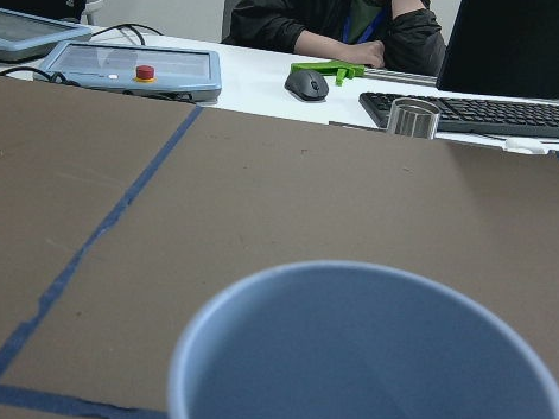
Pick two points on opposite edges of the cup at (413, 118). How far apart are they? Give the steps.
Actual size ≈ 5.6 cm
Opposite edges: (389, 113), (437, 123)
Size in the image = √((437 - 389)² + (123 - 113)²) = 49 px
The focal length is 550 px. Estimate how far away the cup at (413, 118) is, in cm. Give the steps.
Distance = focal length × actual size / size in the image = 550 × 5.6 / 49 = 62.9 cm
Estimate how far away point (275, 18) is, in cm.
131.0
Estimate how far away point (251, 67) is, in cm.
114.4
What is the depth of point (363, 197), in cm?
47.2
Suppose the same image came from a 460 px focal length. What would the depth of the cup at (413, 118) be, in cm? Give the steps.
Distance = focal length × actual size / size in the image = 460 × 5.6 / 49 = 52.6 cm
